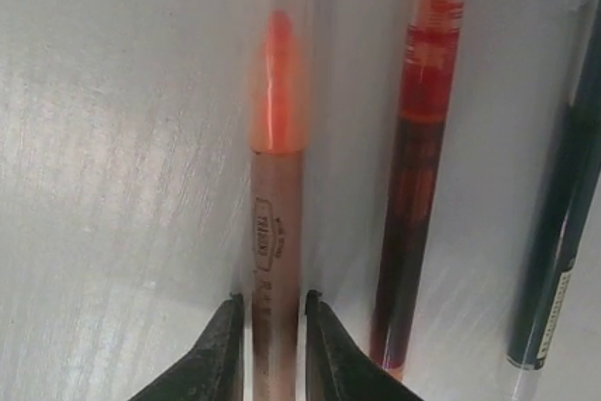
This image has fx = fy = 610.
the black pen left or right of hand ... right
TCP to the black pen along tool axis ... 1.0 centimeters
